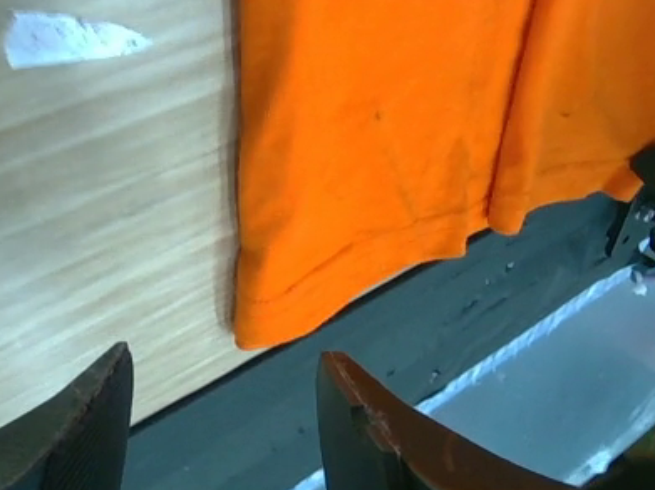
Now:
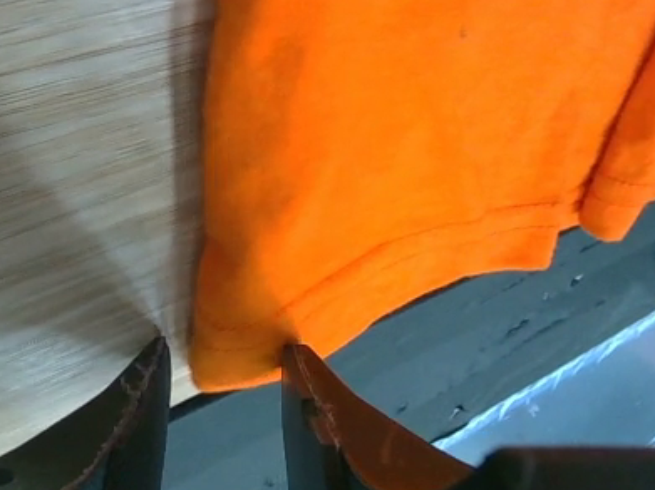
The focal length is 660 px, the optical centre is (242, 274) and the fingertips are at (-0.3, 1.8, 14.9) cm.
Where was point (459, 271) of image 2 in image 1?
[404, 262]
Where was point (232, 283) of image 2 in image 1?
[258, 272]
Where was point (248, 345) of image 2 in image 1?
[271, 313]
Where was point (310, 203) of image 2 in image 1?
[301, 221]
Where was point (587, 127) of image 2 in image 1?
[476, 161]
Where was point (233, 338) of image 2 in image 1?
[262, 309]
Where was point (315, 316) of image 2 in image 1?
[309, 295]
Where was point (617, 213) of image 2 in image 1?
[510, 215]
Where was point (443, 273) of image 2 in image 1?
[393, 264]
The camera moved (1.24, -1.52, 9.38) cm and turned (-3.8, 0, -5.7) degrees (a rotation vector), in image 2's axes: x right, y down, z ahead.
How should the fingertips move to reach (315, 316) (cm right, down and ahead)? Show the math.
Same point in image 1: (309, 295)
Lens distortion: small
With the camera's turn undone = (309, 295) rotated by (3.8, 0, 5.7) degrees = (309, 258)
Shift in y = 258 - 316 = -58 px
Pixels from centre = 258 - 274 = -16 px
Depth = (focal length × move down - pixels from centre × move ahead) / shift = (660 × (-1.52) - (-16) × 9.38) / (-58) = (-1003.2 - (-150.08)) / (-58) = -853.12 / (-58) = 14.7 cm
Right of the camera = (x - centre x) × depth / focal length = (315 - 242) × 14.7 / 660 = 1.6 cm
Down from the camera = (y - centre y) × depth / focal length = (316 - 274) × 14.7 / 660 = 0.9 cm
Offset = (right, down, depth) - fingertips = (1.6, 0.9, 14.7) - (-0.3, 1.8, 14.9) = (1.9, -0.9, -0.2) cm
If I closed now, would that point be between the fingertips? maybe
